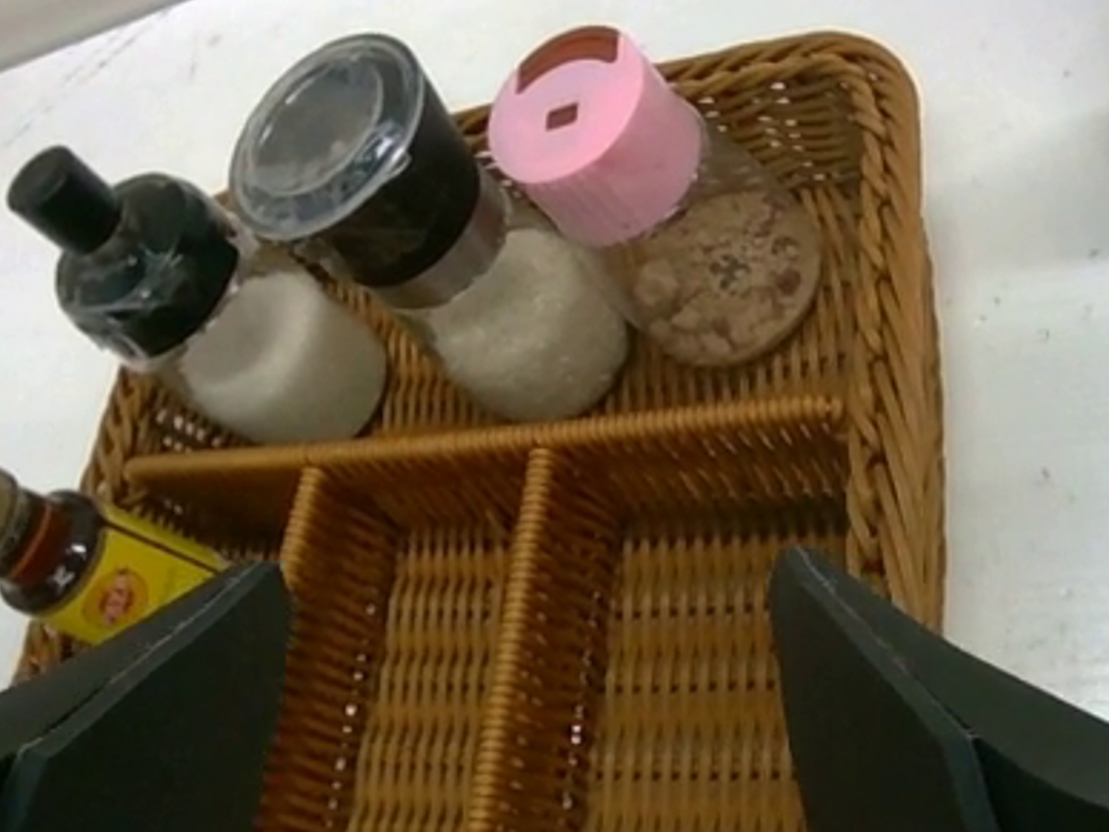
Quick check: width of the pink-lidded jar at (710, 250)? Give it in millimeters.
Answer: 45 mm wide.
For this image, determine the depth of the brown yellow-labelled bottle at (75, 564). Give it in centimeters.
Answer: Estimated at 30 cm.
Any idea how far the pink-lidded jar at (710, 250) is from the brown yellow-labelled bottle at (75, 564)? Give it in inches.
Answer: They're about 8 in apart.
